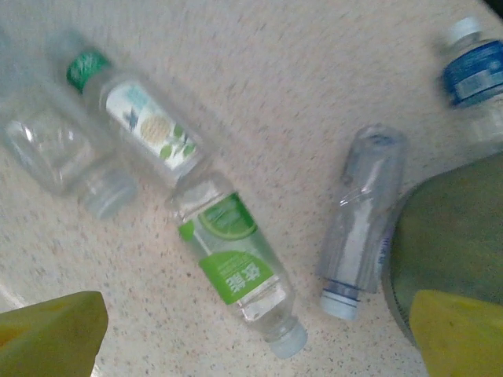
If the image were flipped horizontally, which would be further left, the blue-capped bottle at x=472, y=75 or the lime bottle at x=238, y=261?
A) the lime bottle
B) the blue-capped bottle
Answer: B
From the camera's view, which side of the lime bottle at x=238, y=261 faces away from the blue-capped bottle at x=472, y=75, right or left, so a sideways reach there won't hit the blue-capped bottle at x=472, y=75?
A) right
B) left
Answer: B
